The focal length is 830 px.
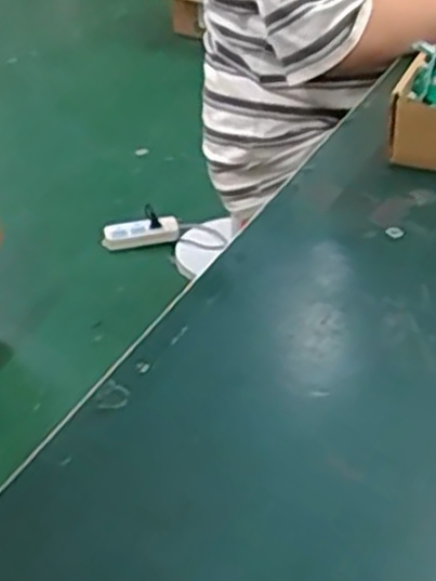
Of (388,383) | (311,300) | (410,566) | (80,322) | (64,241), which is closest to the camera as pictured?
(410,566)

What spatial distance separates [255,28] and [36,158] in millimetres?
1420

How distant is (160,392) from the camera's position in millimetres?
408

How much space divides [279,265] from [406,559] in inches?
8.74

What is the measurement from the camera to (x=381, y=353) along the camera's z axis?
1.397ft

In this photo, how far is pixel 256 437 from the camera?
1.254 ft

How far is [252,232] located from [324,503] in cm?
22.3

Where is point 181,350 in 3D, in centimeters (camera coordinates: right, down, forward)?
(-1.8, 3.1, 43.2)

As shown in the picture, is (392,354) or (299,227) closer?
(392,354)

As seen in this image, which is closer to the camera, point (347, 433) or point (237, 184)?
point (347, 433)

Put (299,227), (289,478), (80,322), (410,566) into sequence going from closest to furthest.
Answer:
1. (410,566)
2. (289,478)
3. (299,227)
4. (80,322)

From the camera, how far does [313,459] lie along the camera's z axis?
0.367 m

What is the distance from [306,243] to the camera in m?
0.519

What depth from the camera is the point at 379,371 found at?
414 millimetres

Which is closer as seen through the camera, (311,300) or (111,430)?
(111,430)

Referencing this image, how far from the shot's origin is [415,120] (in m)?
0.580

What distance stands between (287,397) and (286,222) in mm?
167

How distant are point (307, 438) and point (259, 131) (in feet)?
2.158

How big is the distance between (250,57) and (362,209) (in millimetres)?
470

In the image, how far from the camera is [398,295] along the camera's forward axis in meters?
0.463

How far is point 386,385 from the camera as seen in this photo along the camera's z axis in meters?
0.404

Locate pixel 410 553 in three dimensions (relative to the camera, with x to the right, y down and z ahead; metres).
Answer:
(0.075, 0.103, 0.320)

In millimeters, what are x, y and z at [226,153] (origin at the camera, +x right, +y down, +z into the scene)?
(11, -170, 1021)
